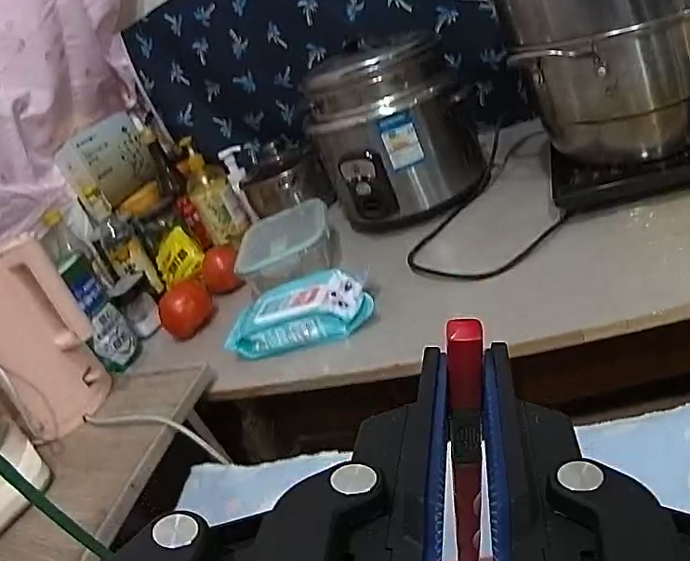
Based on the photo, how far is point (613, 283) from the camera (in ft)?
1.762

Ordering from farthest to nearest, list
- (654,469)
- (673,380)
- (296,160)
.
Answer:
(296,160)
(673,380)
(654,469)

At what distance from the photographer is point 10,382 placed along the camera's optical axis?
65.3 cm

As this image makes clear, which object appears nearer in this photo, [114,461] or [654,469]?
[654,469]

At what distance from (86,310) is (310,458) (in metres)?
0.451

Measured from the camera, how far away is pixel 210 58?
1121 millimetres

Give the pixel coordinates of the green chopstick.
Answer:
[29, 493]

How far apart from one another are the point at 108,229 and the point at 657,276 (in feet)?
2.856

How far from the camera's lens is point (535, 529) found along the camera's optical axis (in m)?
0.072

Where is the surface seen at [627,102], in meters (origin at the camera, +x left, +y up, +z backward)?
(-0.318, 0.202, -0.579)

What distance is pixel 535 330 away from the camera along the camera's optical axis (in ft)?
1.745

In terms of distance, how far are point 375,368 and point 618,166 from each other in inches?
14.95

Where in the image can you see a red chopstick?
[465,530]

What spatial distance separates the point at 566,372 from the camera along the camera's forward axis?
644 mm

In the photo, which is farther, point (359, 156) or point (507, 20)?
point (359, 156)

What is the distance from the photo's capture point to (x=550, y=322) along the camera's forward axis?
0.533m

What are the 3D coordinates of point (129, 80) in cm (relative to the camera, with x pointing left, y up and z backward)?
(50.4, 42.8, -118.7)

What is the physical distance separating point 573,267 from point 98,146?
954 mm

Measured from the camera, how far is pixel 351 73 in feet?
2.518
